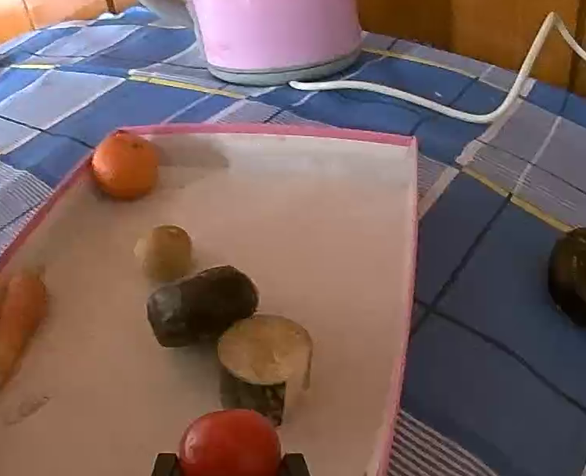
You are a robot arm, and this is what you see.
Is the red tomato at (229, 459) nearer the camera than the carrot at (18, 320) is? (Y/N)
Y
Am I right that the dark oblong fruit at (202, 304) is closer to the camera than the pink-edged tray at (396, 388), or not? (Y/N)
N
How far do you reckon the surface at (512, 314) is from the orange at (124, 166), in mm?
~220 mm
What is the Euclidean distance between the dark oblong fruit at (202, 304) and the blue checked cloth at (490, 341), in mm?
~125 mm
What depth does the camera see the small pale round fruit at (163, 252) at, in mm?
~215 mm
